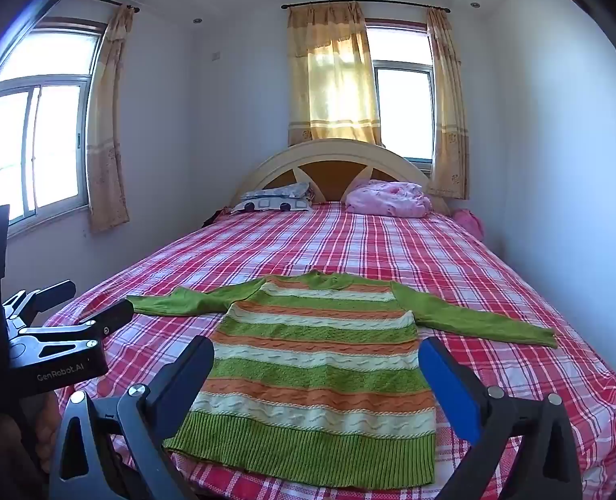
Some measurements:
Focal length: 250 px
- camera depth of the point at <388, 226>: 1.216 meters
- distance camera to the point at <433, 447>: 0.195 meters
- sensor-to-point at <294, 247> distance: 0.946 meters
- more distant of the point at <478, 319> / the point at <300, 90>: the point at <300, 90>
